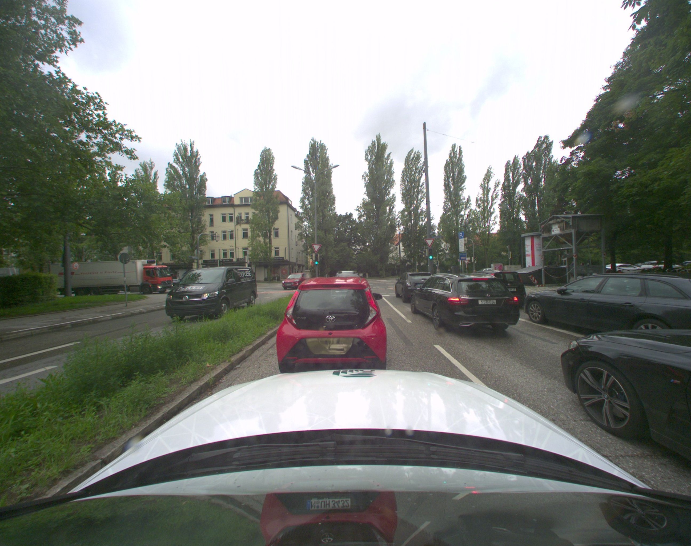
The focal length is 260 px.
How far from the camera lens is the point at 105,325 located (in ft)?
30.4

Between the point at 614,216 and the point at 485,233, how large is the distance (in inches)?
1718

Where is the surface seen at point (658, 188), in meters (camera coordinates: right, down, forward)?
(13.47, -3.56, 11.30)

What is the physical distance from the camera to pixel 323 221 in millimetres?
51363

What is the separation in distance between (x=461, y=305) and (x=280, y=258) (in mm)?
56046

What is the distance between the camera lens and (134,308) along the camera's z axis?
13.2 meters

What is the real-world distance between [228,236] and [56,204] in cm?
4892

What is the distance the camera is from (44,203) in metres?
11.5

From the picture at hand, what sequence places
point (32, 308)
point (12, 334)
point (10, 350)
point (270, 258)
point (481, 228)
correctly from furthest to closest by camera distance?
point (481, 228) → point (270, 258) → point (32, 308) → point (12, 334) → point (10, 350)

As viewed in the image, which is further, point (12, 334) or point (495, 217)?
point (495, 217)

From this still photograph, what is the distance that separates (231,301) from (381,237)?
147ft

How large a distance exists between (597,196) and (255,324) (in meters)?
20.7

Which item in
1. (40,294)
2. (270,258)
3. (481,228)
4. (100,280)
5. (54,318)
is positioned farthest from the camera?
(481,228)

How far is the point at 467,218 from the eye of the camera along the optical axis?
188 feet

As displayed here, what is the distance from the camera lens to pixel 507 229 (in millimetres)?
63742

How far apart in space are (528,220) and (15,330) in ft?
260

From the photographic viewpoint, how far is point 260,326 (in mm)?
6084

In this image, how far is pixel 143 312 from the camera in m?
12.3

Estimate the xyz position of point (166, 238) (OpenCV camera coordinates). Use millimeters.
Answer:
(-11686, -2052, 16401)

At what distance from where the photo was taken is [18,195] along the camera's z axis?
11.8 meters

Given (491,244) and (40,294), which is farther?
(491,244)

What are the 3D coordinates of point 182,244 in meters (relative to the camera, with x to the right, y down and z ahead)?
(-10.82, -1.72, 16.70)

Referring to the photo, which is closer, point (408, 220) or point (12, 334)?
point (12, 334)
